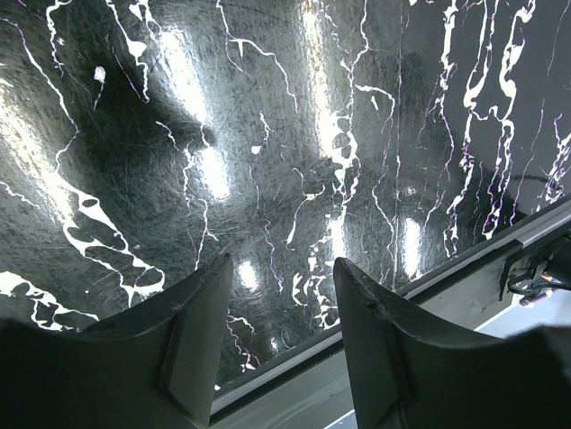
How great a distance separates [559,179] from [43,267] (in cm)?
51.6

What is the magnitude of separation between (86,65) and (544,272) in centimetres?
56.4

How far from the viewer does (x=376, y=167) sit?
0.269 meters

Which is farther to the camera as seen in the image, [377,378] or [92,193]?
[92,193]

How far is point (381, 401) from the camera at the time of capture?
0.078 meters

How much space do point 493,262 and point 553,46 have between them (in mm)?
242

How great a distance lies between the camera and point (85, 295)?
20.8cm

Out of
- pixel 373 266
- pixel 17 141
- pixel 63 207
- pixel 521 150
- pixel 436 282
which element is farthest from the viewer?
pixel 436 282

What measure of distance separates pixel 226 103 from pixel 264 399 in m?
0.280

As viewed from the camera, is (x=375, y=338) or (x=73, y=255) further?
(x=73, y=255)

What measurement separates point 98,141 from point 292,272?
6.50 inches

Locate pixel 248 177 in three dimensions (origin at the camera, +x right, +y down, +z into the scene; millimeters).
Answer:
(-24, -23, 223)

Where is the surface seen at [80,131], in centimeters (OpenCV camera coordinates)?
(-9.9, -4.0, 16.9)

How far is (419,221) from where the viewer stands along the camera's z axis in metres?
0.324

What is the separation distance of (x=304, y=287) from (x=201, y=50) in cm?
19.4

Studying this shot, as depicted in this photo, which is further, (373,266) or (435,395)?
(373,266)

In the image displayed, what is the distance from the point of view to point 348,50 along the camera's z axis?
0.215m

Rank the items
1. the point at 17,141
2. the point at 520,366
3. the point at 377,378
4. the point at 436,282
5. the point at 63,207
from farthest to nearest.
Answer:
the point at 436,282 → the point at 63,207 → the point at 17,141 → the point at 377,378 → the point at 520,366

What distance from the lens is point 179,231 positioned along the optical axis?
21.7cm

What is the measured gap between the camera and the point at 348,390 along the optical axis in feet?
1.304

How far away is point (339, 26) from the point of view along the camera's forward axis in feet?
0.674

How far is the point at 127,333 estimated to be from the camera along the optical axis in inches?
2.55

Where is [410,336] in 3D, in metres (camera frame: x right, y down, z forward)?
(0.024, 0.023, 0.066)
